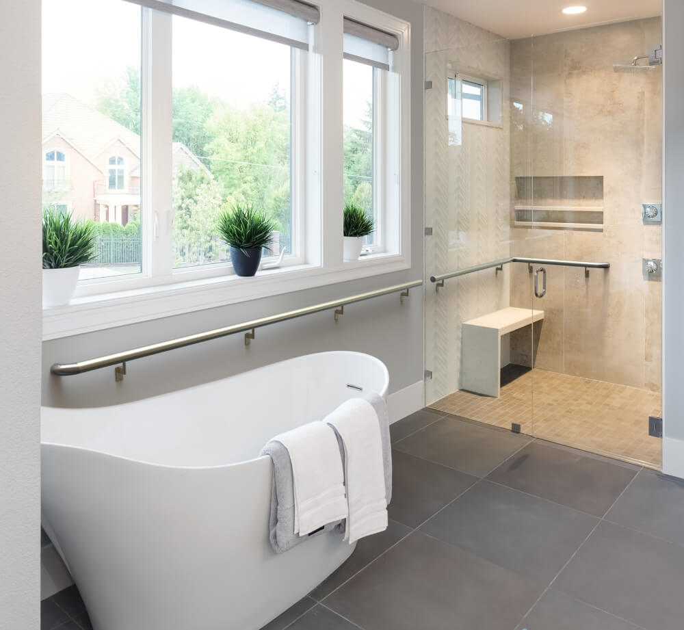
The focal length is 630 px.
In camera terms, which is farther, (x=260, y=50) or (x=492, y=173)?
(x=492, y=173)

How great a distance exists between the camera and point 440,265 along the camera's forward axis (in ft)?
13.1

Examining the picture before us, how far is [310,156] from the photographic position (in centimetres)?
323

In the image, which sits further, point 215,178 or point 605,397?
point 605,397

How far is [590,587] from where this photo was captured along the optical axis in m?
2.25

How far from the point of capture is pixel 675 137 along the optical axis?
2.97 metres

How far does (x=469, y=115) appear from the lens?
3.74 metres

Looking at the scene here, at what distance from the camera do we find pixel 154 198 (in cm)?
258

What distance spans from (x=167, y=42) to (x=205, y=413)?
151cm

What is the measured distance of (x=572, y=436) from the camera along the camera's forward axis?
3.57m

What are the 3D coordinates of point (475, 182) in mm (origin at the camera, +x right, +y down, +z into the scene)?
(794, -788, 3785)

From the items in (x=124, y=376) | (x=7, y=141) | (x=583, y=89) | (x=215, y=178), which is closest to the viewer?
(x=7, y=141)

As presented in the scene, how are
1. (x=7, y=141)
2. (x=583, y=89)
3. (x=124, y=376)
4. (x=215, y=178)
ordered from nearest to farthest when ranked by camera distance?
(x=7, y=141), (x=124, y=376), (x=215, y=178), (x=583, y=89)

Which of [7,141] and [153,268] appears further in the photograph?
[153,268]

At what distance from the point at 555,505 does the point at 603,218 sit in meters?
1.58

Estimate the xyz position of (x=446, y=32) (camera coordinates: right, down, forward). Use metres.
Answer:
(0.67, -1.80, 4.05)

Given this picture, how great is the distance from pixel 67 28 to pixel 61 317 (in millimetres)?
1046

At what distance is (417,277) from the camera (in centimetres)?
397

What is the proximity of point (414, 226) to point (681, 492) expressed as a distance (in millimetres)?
2017

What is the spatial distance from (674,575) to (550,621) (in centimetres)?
59

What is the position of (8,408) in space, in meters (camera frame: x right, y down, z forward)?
(-0.67, 0.19, 1.27)

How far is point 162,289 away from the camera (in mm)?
2551

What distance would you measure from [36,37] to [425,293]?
9.96ft
